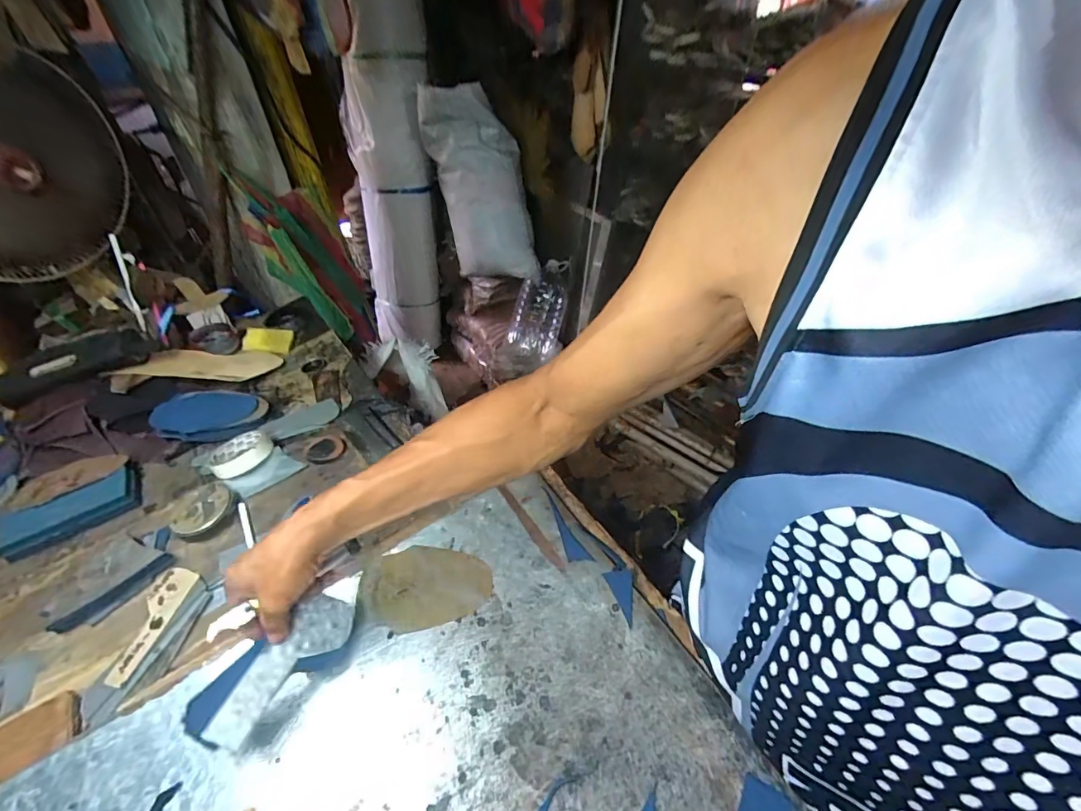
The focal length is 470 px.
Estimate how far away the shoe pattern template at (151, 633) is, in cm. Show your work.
Edge pixels: (190, 569), (104, 684)
Real span ≈ 16.3 cm
Apparent span = sqrt((190 - 104)^2 + (684 - 569)^2) = 144 px
Depth = focal length * real span / apparent span = 470 * 16.3 / 144 = 53.2 cm
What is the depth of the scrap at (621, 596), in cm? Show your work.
Edge pixels: (603, 573), (631, 627)
Real span ≈ 6.2 cm
Apparent span = sqrt((631 - 603)^2 + (627 - 573)^2) = 61 px
Depth = focal length * real span / apparent span = 470 * 6.2 / 61 = 47.8 cm
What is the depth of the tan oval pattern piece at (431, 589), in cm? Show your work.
Edge pixels: (368, 602), (491, 571)
Real span ≈ 13.9 cm
Apparent span = sqrt((491 - 368)^2 + (602 - 571)^2) = 127 px
Depth = focal length * real span / apparent span = 470 * 13.9 / 127 = 51.4 cm
